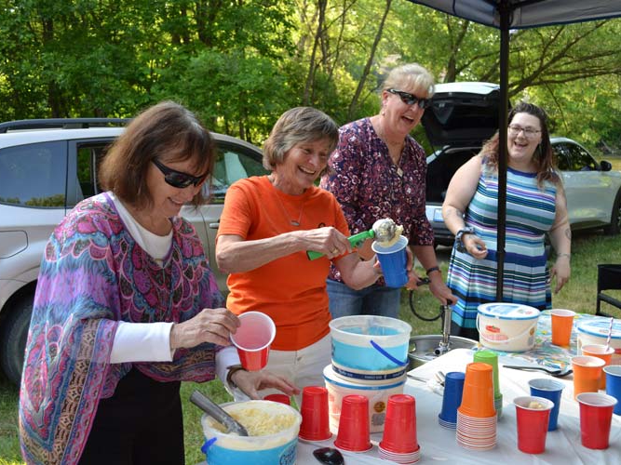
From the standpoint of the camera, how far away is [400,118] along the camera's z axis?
283 cm

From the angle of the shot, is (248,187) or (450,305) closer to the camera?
(248,187)

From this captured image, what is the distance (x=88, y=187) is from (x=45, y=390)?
2.99m

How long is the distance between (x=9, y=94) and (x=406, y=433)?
9.31 meters

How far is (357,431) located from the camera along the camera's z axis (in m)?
1.67

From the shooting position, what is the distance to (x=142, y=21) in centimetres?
810

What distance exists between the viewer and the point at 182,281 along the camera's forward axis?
71.2 inches

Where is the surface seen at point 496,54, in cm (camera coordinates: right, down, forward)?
(354, -339, 1236)

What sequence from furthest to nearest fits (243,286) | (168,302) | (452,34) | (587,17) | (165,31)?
(452,34)
(165,31)
(587,17)
(243,286)
(168,302)

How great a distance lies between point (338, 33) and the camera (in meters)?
13.4

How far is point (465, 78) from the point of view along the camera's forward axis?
12760 millimetres

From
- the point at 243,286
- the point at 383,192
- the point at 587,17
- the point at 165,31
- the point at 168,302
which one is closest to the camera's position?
the point at 168,302

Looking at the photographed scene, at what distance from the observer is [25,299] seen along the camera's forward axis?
4066 mm

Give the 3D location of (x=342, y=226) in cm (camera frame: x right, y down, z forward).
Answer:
(12, -2, 253)

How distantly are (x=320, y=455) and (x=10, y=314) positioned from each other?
9.98 feet

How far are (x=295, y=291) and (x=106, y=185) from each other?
81 centimetres

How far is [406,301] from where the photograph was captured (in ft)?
21.2

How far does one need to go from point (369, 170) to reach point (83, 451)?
5.44 ft

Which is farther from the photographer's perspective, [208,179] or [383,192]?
[383,192]

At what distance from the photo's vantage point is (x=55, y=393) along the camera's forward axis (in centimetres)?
152

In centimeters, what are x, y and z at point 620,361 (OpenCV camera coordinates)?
(109, 45, 228)

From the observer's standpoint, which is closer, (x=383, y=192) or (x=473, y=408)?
(x=473, y=408)

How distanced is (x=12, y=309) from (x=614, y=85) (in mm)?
12353
